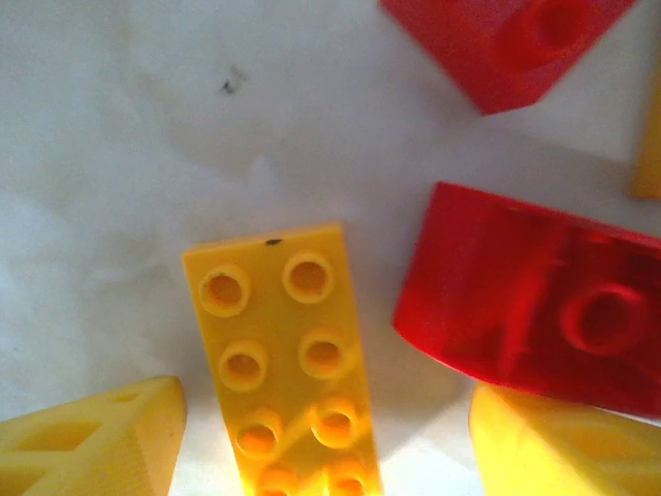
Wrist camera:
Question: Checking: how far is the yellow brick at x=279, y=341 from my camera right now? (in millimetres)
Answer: ~82 millimetres

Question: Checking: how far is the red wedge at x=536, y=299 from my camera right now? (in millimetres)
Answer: ~70 millimetres

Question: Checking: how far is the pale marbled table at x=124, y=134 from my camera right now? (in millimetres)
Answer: ~82 millimetres

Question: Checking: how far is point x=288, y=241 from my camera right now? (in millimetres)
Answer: ~79 millimetres

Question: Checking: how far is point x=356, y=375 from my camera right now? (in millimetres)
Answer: ~85 millimetres

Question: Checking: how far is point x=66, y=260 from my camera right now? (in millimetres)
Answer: ~88 millimetres

